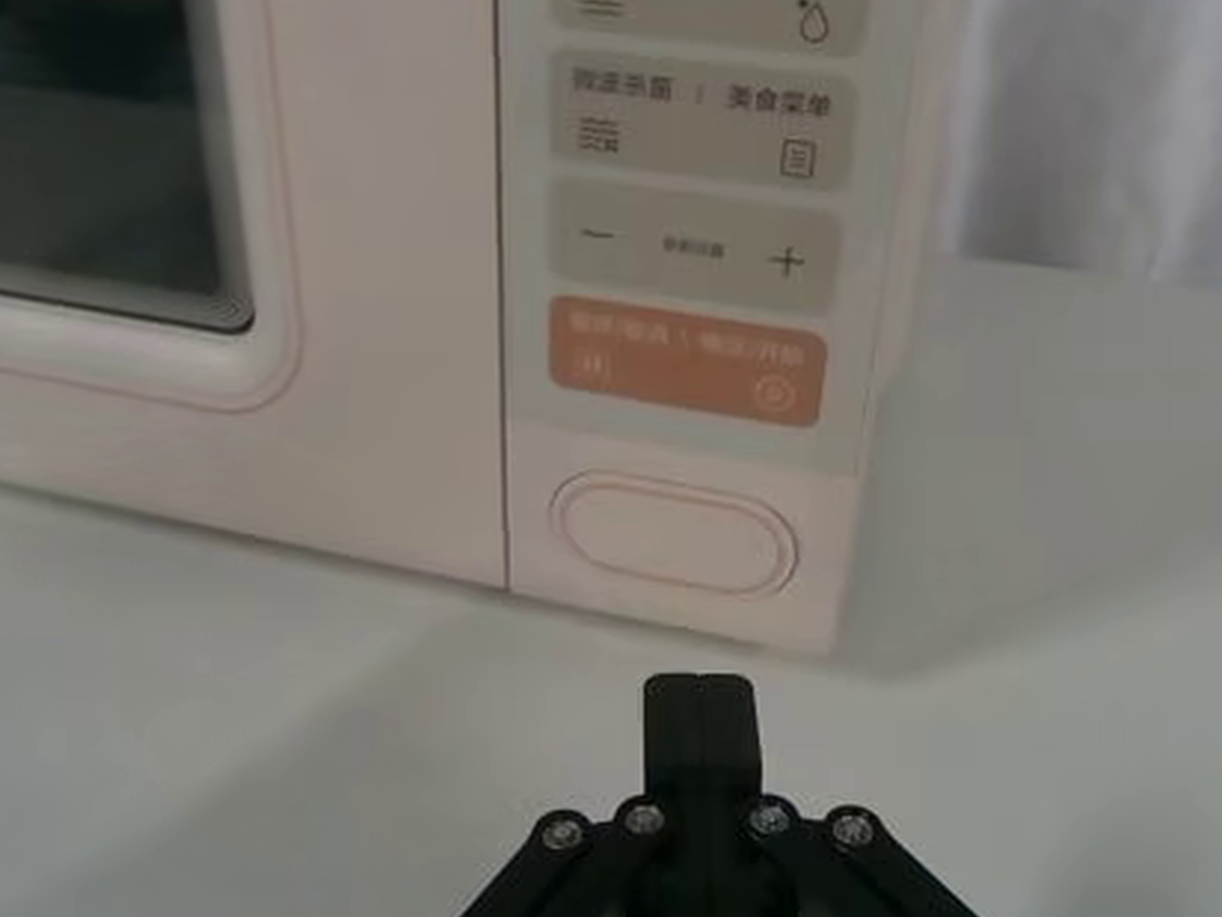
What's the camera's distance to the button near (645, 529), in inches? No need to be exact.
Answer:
around 11 inches
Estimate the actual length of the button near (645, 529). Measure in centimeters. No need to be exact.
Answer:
around 6 centimeters
